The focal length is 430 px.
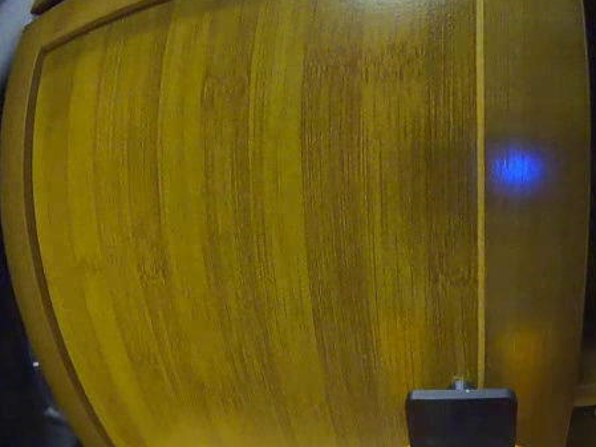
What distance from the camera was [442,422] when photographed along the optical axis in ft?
0.329

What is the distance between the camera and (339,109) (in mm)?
129

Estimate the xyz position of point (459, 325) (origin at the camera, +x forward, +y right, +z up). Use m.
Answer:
(0.128, 0.052, -0.038)

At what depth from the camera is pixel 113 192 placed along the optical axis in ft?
0.545

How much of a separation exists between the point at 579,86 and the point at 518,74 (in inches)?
0.74

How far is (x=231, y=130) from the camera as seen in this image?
14.3 cm

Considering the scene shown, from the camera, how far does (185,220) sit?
15.5 centimetres

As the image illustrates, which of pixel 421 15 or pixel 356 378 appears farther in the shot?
pixel 356 378

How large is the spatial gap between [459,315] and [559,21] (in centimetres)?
11.2

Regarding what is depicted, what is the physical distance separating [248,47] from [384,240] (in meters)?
0.088

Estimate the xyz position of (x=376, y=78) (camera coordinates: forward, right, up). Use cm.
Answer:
(12.3, 2.1, 5.1)

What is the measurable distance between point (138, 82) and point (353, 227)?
0.108m

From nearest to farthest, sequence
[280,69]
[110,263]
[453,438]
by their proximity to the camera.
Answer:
[453,438], [280,69], [110,263]

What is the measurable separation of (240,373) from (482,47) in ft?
0.513

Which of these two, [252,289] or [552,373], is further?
[252,289]

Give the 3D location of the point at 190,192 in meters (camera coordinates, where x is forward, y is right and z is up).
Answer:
(0.152, -0.040, 0.013)

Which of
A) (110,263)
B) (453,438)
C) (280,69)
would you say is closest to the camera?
(453,438)

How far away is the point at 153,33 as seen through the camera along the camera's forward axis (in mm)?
148

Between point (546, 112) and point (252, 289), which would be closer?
point (546, 112)

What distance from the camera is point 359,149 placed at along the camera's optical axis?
0.424 feet

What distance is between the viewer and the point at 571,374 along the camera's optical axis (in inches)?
4.38

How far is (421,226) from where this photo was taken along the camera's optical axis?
0.127m

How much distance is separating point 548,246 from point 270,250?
3.57 inches
